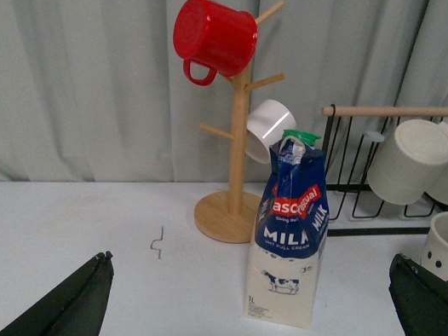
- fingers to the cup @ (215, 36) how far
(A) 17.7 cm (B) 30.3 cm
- B
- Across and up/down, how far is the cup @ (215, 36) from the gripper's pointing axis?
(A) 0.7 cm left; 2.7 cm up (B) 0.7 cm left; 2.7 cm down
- A
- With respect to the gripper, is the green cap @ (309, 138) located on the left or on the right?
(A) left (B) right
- B
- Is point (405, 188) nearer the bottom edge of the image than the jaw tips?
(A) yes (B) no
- B
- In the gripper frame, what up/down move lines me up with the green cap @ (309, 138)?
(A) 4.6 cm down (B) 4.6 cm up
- A
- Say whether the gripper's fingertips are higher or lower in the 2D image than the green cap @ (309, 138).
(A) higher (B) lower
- B
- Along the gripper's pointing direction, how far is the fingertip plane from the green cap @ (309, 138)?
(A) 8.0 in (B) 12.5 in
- A
